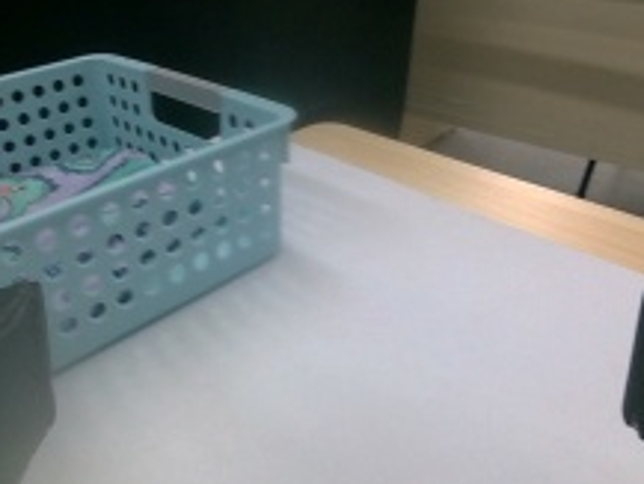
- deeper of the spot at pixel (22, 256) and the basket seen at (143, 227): the basket seen at (143, 227)
